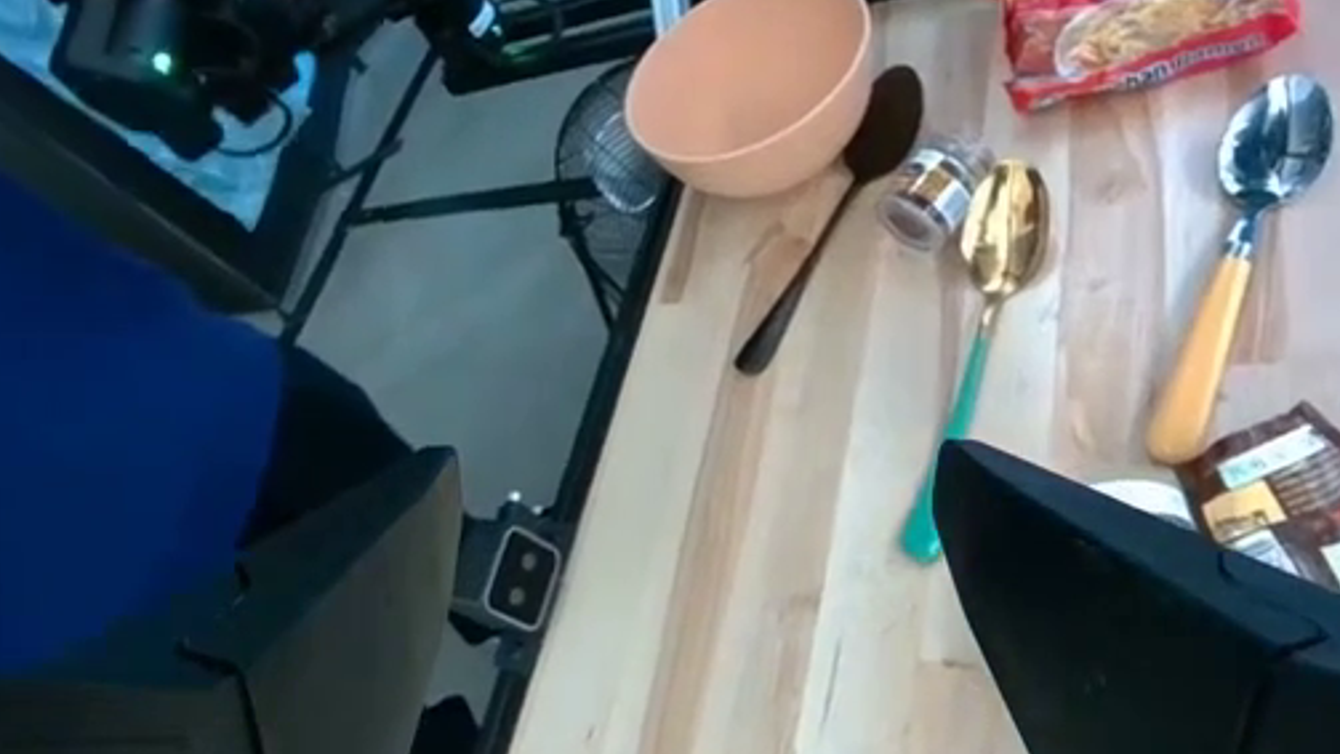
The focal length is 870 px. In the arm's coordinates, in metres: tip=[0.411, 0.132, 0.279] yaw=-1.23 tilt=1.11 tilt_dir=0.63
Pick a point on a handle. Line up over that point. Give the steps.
Handle: pixel (1181, 419)
Where the gripper would land: below the picture
Error right in the picture ≈ 0.082 m
Error up in the picture ≈ 0.139 m
Picture right, in the arm's axes = (cos(yaw), sin(yaw)) = (cos(-1.23), sin(-1.23)) = (0.334, -0.942)
Picture up, in the arm's axes = (-sin(yaw), cos(yaw)) = (0.942, 0.334)
Move = error right × picture right + error up × picture up = 0.082 × (0.334, -0.942) + 0.139 × (0.942, 0.334) = (0.158, -0.031) m
New position = tip + move = (0.411, 0.132) + (0.158, -0.031) = (0.569, 0.101) m
Length of the move = √(0.158² + (-0.031)²) = 0.161 m
Lined up already (within 0.02 m)? 0.161 ≥ 0.02, so no
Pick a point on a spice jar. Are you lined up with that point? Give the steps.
Spice jar: pixel (933, 185)
Where the gripper would land: below the picture
Error right in the picture ≈ 0.021 m
Error up in the picture ≈ 0.276 m
Picture right, in the arm's axes = (cos(yaw), sin(yaw)) = (cos(-1.23), sin(-1.23)) = (0.334, -0.942)
Picture up, in the arm's axes = (-sin(yaw), cos(yaw)) = (0.942, 0.334)
Move = error right × picture right + error up × picture up = 0.021 × (0.334, -0.942) + 0.276 × (0.942, 0.334) = (0.267, 0.072) m
New position = tip + move = (0.411, 0.132) + (0.267, 0.072) = (0.678, 0.204) m
Length of the move = √(0.267² + 0.072²) = 0.277 m
Lined up (within 0.02 m)? 0.277 ≥ 0.02, so no
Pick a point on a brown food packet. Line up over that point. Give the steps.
Brown food packet: pixel (1298, 499)
Where the gripper would land: below the picture
Error right in the picture ≈ 0.102 m
Error up in the picture ≈ 0.088 m
Picture right, in the arm's axes = (cos(yaw), sin(yaw)) = (cos(-1.23), sin(-1.23)) = (0.334, -0.942)
Picture up, in the arm's axes = (-sin(yaw), cos(yaw)) = (0.942, 0.334)
Move = error right × picture right + error up × picture up = 0.102 × (0.334, -0.942) + 0.088 × (0.942, 0.334) = (0.117, -0.067) m
New position = tip + move = (0.411, 0.132) + (0.117, -0.067) = (0.528, 0.065) m
Length of the move = √(0.117² + (-0.067)²) = 0.135 m
Lined up already (within 0.02 m)? 0.135 ≥ 0.02, so no
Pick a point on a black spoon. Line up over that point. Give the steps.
Black spoon: pixel (885, 137)
Where the gripper would land: below the picture
Error right in the picture ≈ 0.004 m
Error up in the picture ≈ 0.351 m
Picture right, in the arm's axes = (cos(yaw), sin(yaw)) = (cos(-1.23), sin(-1.23)) = (0.334, -0.942)
Picture up, in the arm's axes = (-sin(yaw), cos(yaw)) = (0.942, 0.334)
Move = error right × picture right + error up × picture up = 0.004 × (0.334, -0.942) + 0.351 × (0.942, 0.334) = (0.332, 0.113) m
New position = tip + move = (0.411, 0.132) + (0.332, 0.113) = (0.743, 0.245) m
Length of the move = √(0.332² + 0.113²) = 0.351 m
Lined up already (within 0.02 m)? 0.351 ≥ 0.02, so no
